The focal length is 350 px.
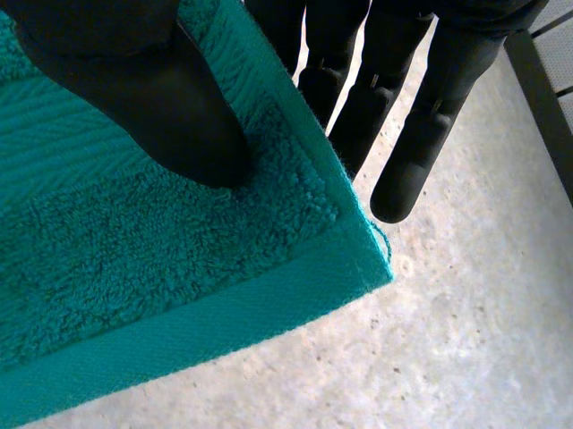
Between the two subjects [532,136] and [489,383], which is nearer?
[489,383]

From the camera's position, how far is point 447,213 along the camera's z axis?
32.12 inches

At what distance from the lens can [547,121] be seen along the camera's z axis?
1.110m

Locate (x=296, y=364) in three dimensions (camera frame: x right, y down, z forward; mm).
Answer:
(21, 240, 552)

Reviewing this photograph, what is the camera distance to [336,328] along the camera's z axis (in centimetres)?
59.8

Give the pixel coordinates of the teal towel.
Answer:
(134, 287)

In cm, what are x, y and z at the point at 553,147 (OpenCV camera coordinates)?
(86.8, -20.8, 112.1)

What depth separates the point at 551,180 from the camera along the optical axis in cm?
110.8

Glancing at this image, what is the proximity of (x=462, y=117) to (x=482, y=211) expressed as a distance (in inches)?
9.96

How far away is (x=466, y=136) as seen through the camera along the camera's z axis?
36.15 inches

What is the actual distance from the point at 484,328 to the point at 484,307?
0.047 meters

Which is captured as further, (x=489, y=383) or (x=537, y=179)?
(x=537, y=179)

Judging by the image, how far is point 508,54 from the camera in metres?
1.125

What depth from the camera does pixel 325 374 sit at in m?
0.572

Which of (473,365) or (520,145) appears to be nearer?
(473,365)

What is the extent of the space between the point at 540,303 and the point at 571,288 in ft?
0.627

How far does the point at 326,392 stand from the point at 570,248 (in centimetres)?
98.3

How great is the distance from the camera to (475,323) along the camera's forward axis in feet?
2.583
